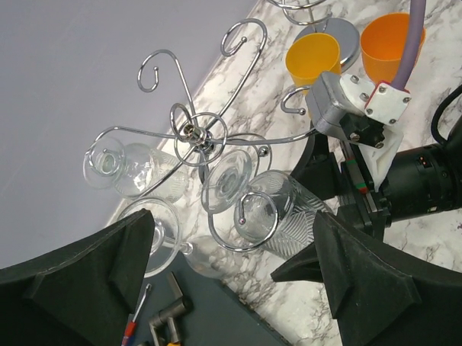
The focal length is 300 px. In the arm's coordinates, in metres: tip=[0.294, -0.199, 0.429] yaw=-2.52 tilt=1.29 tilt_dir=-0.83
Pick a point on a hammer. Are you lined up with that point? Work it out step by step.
Hammer: pixel (180, 306)
Going straight down, the gripper lands at: (292, 254)
Error right in the picture: about -0.250 m
Error up in the picture: about -0.045 m
Picture right, in the arm's axes = (cos(yaw), sin(yaw)) = (cos(-2.52), sin(-2.52)) = (-0.813, -0.582)
Picture up, in the arm's axes = (-sin(yaw), cos(yaw)) = (0.582, -0.813)
Move = error right * picture right + error up * picture up = -0.250 * (-0.813, -0.582) + (-0.045) * (0.582, -0.813) = (0.177, 0.182) m
Target = tip + move = (0.294, -0.199) + (0.177, 0.182) = (0.471, -0.017) m
Length of the move = sqrt(0.177^2 + 0.182^2) = 0.254 m
Lined up (within 0.02 m)? 0.254 >= 0.02, so no
